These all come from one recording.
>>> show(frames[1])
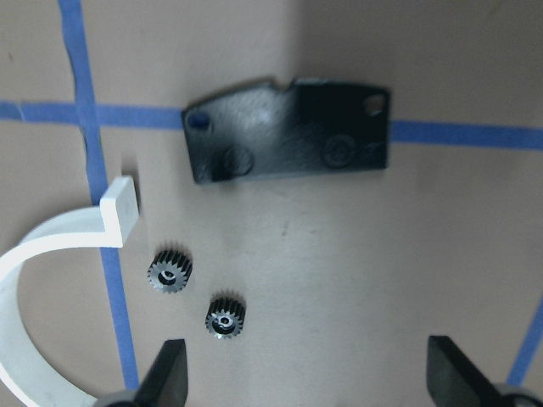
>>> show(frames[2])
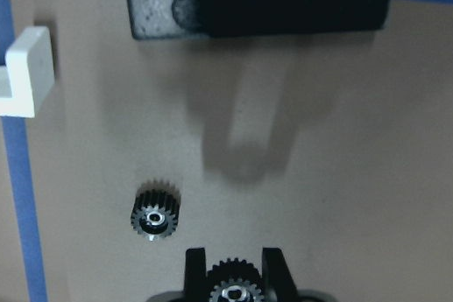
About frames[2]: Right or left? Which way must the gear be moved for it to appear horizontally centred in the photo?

right

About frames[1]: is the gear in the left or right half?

left

